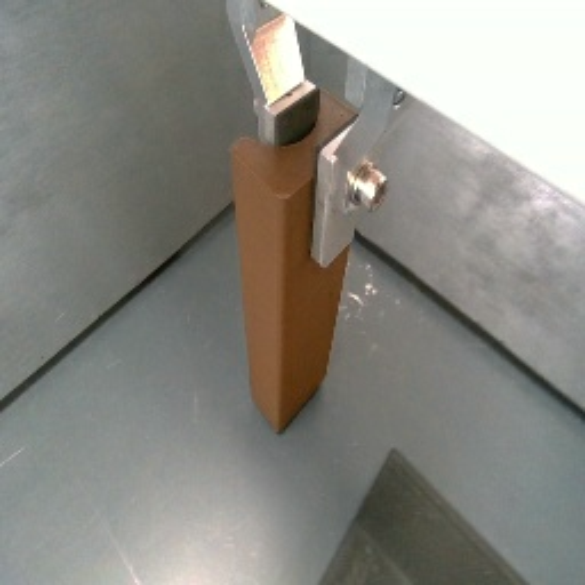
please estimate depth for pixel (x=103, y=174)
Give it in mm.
269 mm.

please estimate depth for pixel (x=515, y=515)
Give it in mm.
221 mm.

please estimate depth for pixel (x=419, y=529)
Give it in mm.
193 mm.

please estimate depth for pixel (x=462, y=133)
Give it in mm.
281 mm.

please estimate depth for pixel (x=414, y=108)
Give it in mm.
299 mm.

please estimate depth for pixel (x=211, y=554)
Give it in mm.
206 mm.

